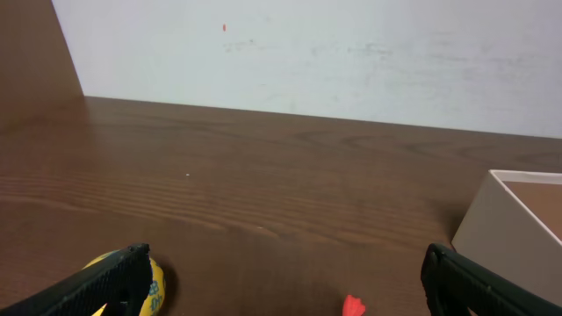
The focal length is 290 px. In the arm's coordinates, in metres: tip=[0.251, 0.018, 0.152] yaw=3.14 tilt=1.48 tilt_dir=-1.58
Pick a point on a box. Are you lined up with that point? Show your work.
Box: at (508, 223)
Where the gripper would land, going straight down: below the image
Error right in the image ≈ 0.195 m
Error up in the image ≈ 0.112 m
Image right, in the arm's axes = (cos(yaw), sin(yaw)) = (cos(3.14), sin(3.14)) = (-1.000, 0.002)
Image up, in the arm's axes = (-sin(yaw), cos(yaw)) = (-0.002, -1.000)
Move = error right × image right + error up × image up = 0.195 × (-1.000, 0.002) + 0.112 × (-0.002, -1.000) = (-0.195, -0.112) m
Goal = tip + move = (0.251, 0.018) + (-0.195, -0.112) = (0.056, -0.094) m
Length of the move = √((-0.195)² + (-0.112)²) = 0.225 m
Lined up (within 0.02 m)? 0.225 ≥ 0.02, so no
